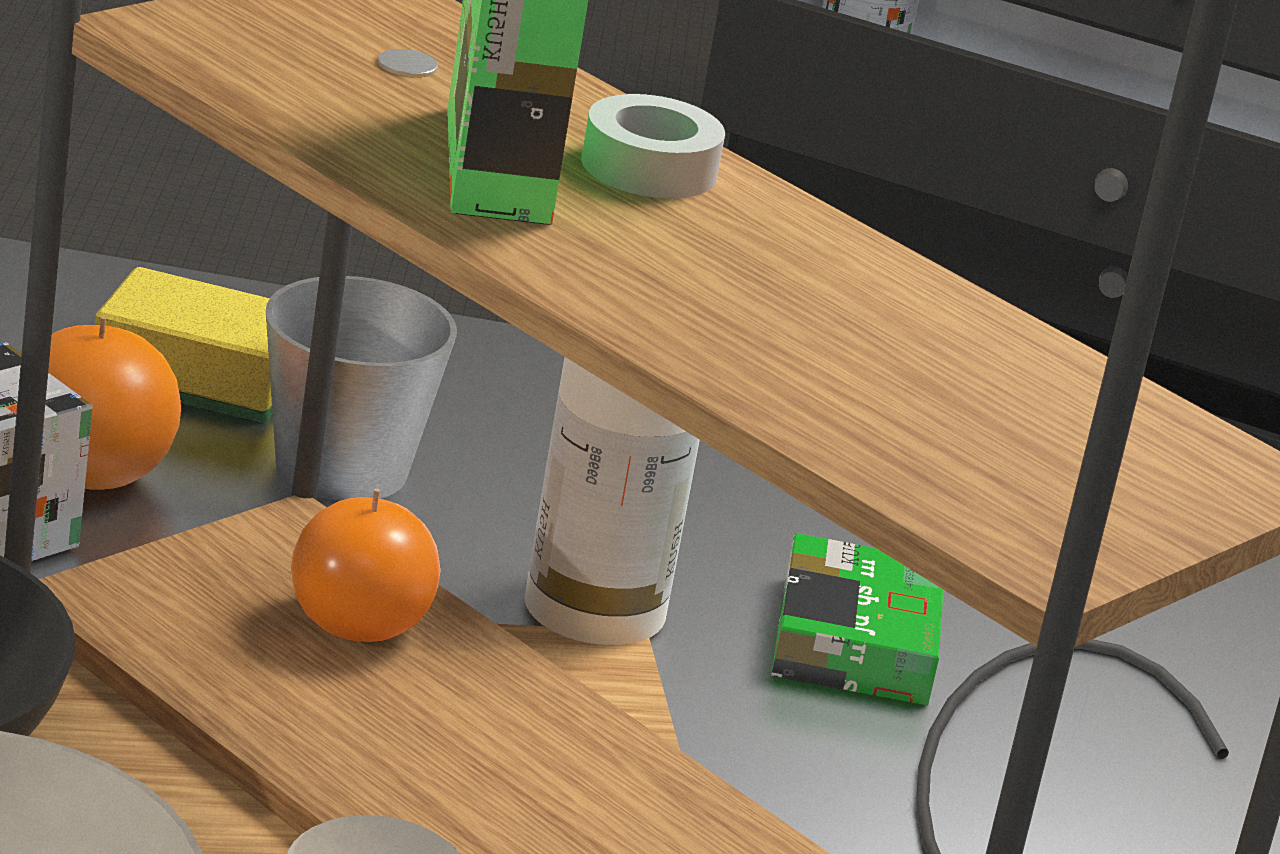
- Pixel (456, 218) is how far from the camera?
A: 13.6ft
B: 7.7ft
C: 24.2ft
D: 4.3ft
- D: 4.3ft
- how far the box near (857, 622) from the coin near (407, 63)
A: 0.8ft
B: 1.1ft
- B: 1.1ft
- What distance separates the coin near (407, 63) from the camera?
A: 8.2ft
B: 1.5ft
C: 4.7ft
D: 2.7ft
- C: 4.7ft
